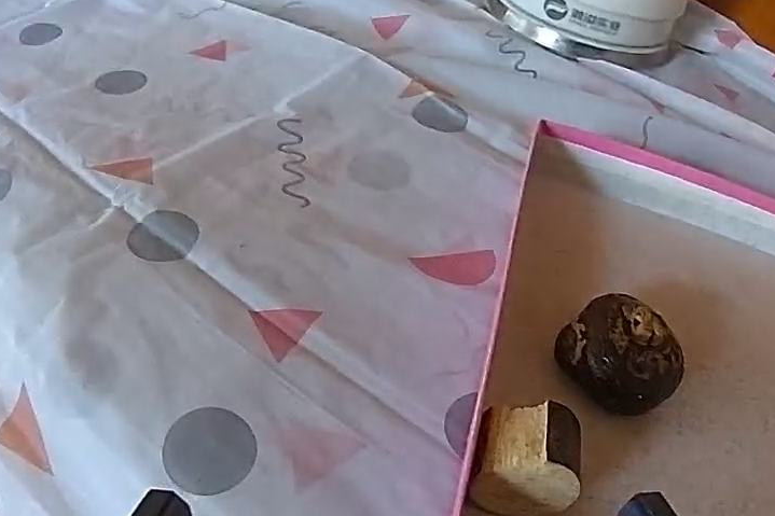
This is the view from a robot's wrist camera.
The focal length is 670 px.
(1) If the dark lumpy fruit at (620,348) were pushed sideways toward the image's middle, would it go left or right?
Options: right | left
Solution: left
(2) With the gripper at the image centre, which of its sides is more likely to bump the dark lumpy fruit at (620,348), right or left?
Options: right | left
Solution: right
